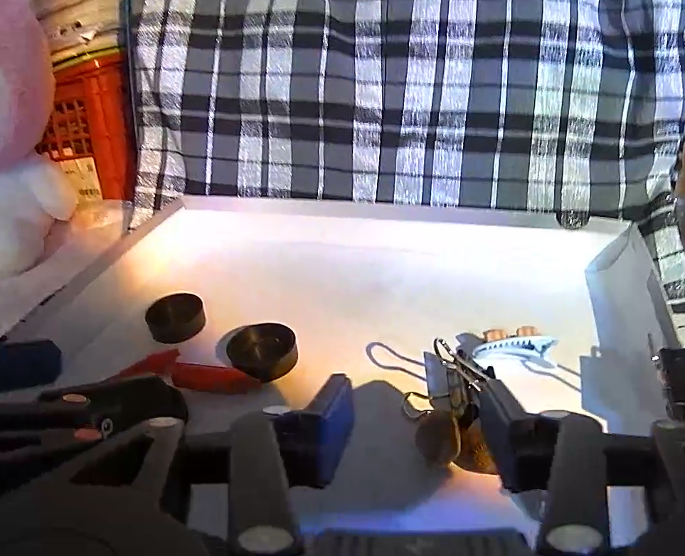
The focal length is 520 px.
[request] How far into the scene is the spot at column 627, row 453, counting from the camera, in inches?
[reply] Approx. 3.0 in
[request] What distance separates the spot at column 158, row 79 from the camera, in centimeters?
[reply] Approx. 35.1 cm
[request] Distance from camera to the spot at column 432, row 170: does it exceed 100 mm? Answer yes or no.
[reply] Yes
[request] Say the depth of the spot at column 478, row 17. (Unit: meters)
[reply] Approx. 0.302 m
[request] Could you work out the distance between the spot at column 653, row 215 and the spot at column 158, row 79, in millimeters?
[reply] Approx. 351 mm
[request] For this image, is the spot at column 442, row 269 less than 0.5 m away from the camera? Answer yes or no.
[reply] Yes
